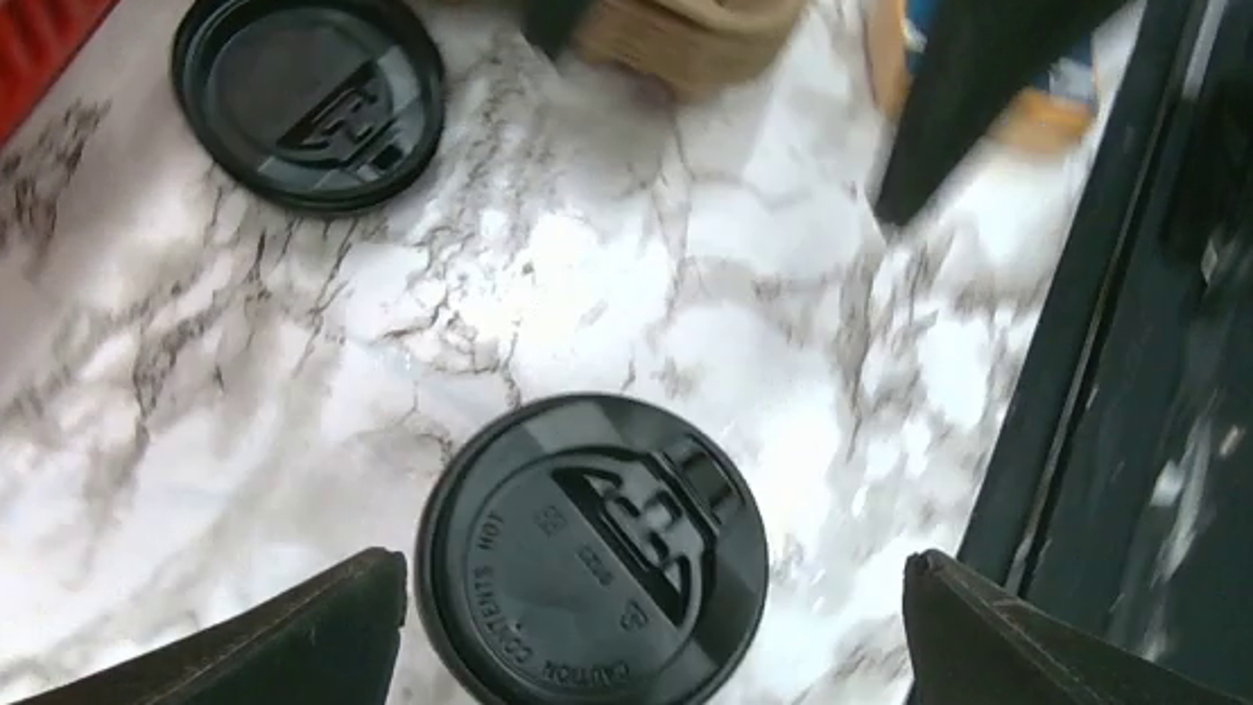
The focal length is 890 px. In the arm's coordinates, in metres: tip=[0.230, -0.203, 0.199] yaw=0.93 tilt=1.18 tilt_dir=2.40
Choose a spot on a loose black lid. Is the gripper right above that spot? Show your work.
Loose black lid: at (308, 84)
Where the gripper would land: (595, 619)
Gap right in the picture ≈ -0.102 m
Gap up in the picture ≈ 0.205 m
Picture right, in the arm's axes = (cos(yaw), sin(yaw)) = (cos(0.93), sin(0.93)) = (0.598, 0.802)
Picture up, in the arm's axes = (-sin(yaw), cos(yaw)) = (-0.802, 0.598)
Move = gap right × picture right + gap up × picture up = -0.102 × (0.598, 0.802) + 0.205 × (-0.802, 0.598) = (-0.225, 0.041) m
Target = tip + move = (0.230, -0.203) + (-0.225, 0.041) = (0.005, -0.162) m
Distance to move = √((-0.225)² + 0.041²) = 0.229 m
Lined up (within 0.02 m)? 0.229 ≥ 0.02, so no
